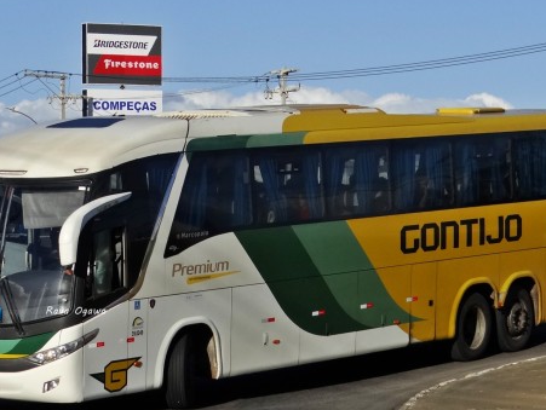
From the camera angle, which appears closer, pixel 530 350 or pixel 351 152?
pixel 351 152

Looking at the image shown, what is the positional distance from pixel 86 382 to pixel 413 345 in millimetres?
7738

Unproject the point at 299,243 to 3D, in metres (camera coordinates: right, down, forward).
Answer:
(0.33, 0.48, 17.53)

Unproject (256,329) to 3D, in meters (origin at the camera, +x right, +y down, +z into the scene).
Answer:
(-0.21, 1.51, 16.95)

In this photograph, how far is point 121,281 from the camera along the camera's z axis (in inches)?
603

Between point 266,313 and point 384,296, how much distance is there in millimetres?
2328

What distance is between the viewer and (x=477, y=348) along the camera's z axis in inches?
818

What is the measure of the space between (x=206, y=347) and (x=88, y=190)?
8.72 ft

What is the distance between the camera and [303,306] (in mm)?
17625

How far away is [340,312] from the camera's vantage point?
18146mm

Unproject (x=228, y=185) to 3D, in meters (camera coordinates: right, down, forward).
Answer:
(-0.53, -0.23, 16.69)

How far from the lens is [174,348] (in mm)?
15936

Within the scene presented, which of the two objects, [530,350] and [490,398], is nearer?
[490,398]

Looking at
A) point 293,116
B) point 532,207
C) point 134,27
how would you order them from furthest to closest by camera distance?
point 134,27, point 532,207, point 293,116

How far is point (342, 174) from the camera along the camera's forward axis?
18202 mm

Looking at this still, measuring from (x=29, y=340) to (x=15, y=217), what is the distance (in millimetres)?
1344

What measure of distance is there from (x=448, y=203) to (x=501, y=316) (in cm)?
229

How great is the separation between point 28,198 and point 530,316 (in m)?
9.48

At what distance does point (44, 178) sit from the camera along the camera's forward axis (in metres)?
15.1

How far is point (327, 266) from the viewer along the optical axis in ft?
58.8

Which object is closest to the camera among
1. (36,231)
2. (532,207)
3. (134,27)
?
(36,231)

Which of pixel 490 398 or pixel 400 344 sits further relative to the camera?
pixel 400 344

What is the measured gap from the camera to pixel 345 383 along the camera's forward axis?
18.4 m
